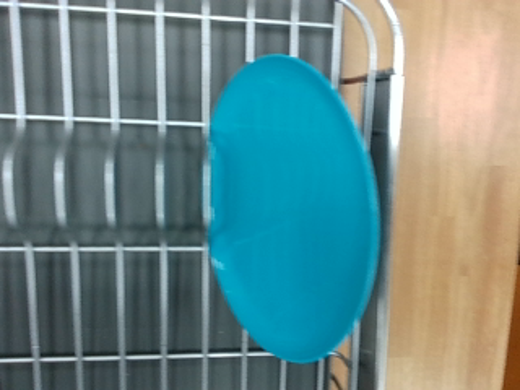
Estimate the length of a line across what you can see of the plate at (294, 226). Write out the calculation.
Physical size ≈ 17.0 cm
Opposite edges: (294, 59), (294, 361)
Size in the image = 361 - 59 = 302 px
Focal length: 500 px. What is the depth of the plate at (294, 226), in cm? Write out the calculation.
Depth = focal length * physical size / size in the image = 500 * 17.0 / 302 = 28.1 cm
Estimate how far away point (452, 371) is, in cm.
46.4
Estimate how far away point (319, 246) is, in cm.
27.7
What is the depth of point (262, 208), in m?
0.324
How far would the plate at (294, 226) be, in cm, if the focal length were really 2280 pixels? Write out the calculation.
Depth = focal length * physical size / size in the image = 2280 * 17.0 / 302 = 128.3 cm
